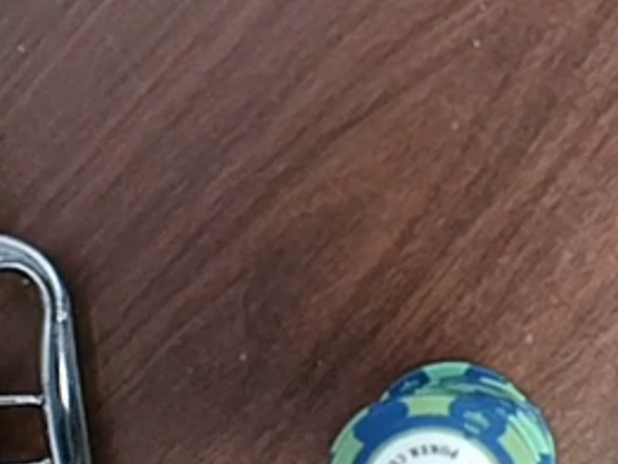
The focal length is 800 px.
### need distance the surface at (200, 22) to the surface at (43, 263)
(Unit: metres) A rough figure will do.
Approximately 0.07 meters.

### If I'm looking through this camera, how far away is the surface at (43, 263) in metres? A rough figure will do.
Approximately 0.19 meters.

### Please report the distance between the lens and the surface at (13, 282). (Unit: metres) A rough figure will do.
Approximately 0.21 meters.

